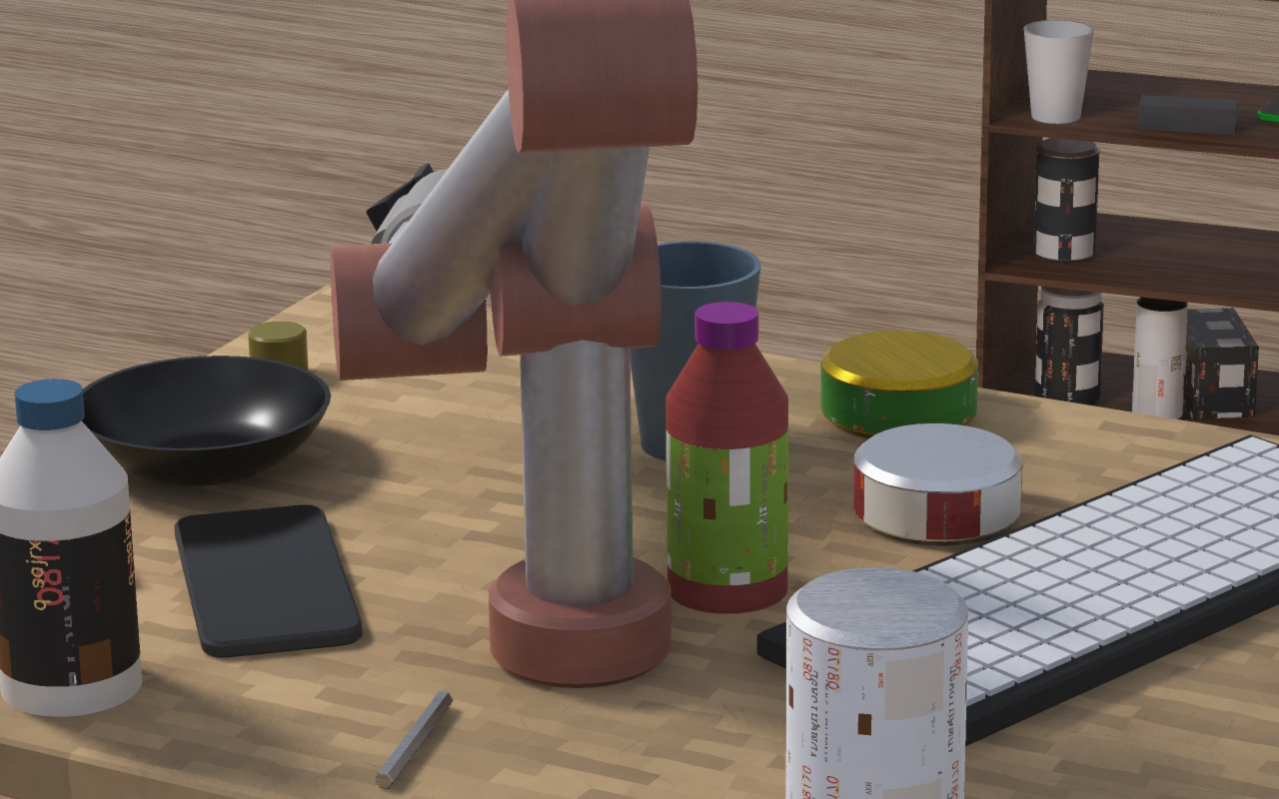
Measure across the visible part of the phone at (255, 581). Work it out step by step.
True size ≈ 7.6 cm
Opposite edges: (188, 588), (344, 572)
Size in pixels = √((344 - 188)² + (588 - 572)²) = 157 px
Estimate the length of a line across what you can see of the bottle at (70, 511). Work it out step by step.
True size ≈ 15.2 cm
Opposite edges: (70, 381), (70, 715)
Size in pixels = 715 - 381 = 334 px
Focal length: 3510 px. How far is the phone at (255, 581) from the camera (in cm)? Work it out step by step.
Distance = focal length × true size / size in pixels = 3510 × 7.6 / 157 = 169.9 cm
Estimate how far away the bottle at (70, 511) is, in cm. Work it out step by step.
Distance = focal length × true size / size in pixels = 3510 × 15.2 / 334 = 159.7 cm
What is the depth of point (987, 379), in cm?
375.3
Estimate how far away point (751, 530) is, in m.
1.669
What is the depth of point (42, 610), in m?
1.569
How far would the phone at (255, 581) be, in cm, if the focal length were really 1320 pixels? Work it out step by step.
Distance = focal length × true size / size in pixels = 1320 × 7.6 / 157 = 63.9 cm
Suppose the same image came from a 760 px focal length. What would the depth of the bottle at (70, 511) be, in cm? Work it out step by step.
Distance = focal length × true size / size in pixels = 760 × 15.2 / 334 = 34.6 cm
